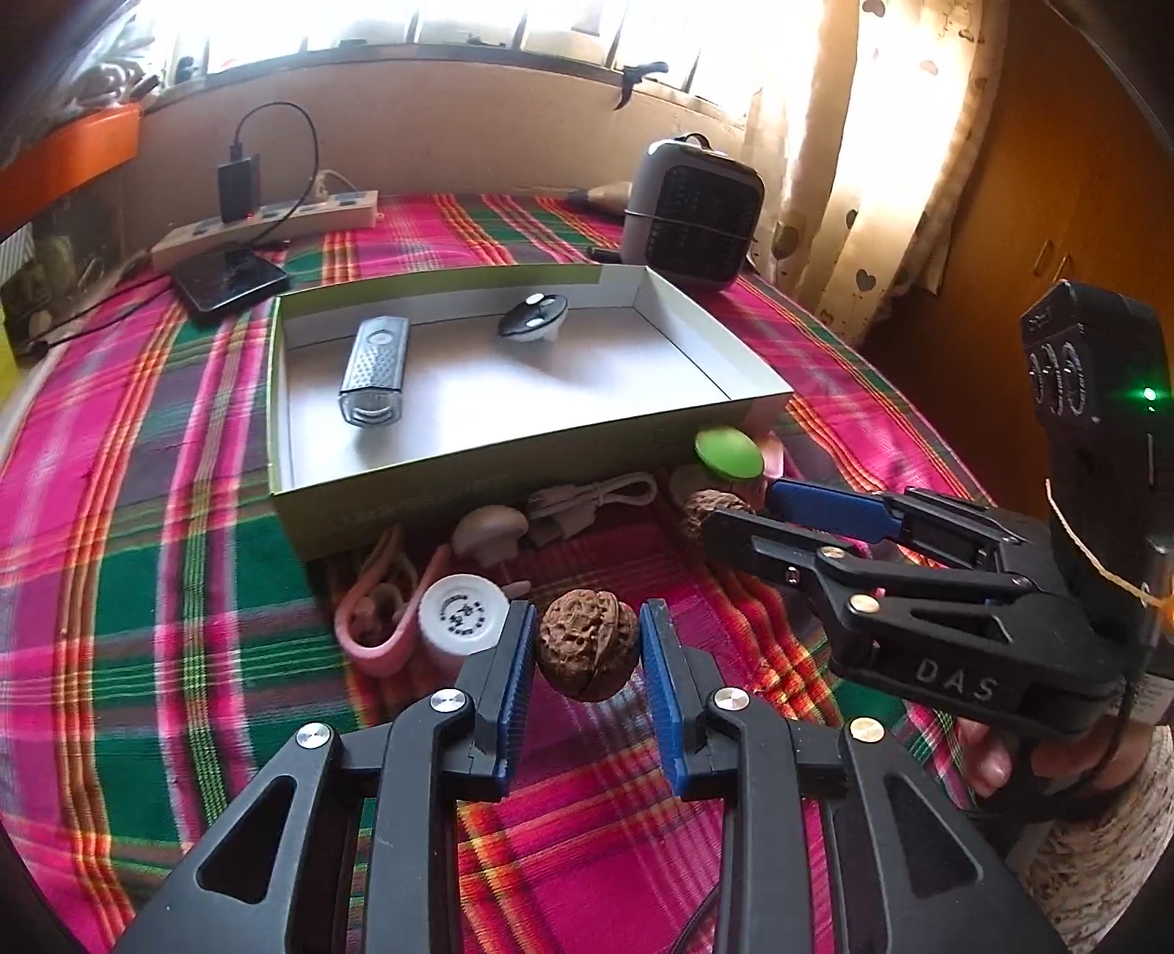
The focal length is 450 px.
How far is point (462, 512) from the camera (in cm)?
16.1
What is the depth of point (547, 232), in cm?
41.7
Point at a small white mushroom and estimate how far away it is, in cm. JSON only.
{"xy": [491, 531], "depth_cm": 14.3}
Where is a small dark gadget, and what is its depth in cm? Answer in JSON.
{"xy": [226, 279], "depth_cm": 23.2}
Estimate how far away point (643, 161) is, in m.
0.294
